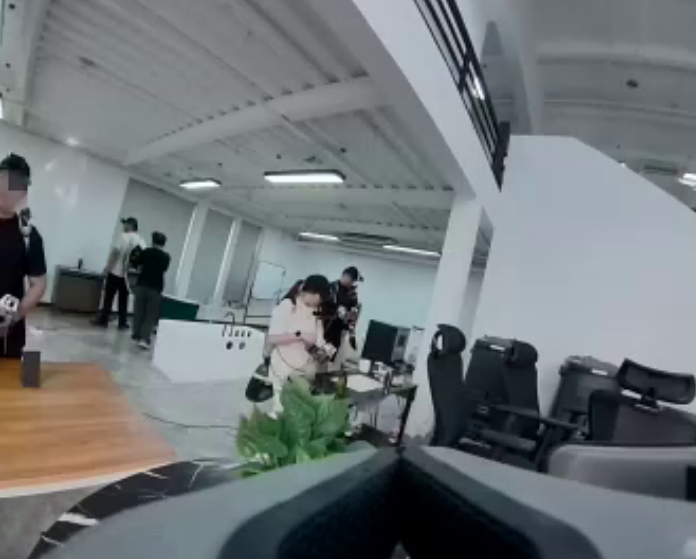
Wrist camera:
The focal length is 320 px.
point x=479, y=11 distance from lens: 2.9 meters.
point x=280, y=193 to point x=295, y=11 depth separation: 3.6 meters.
dist point x=295, y=11 to point x=280, y=193: 3.7 meters.
far object point x=603, y=75 vs point x=646, y=149: Point x=646, y=149.
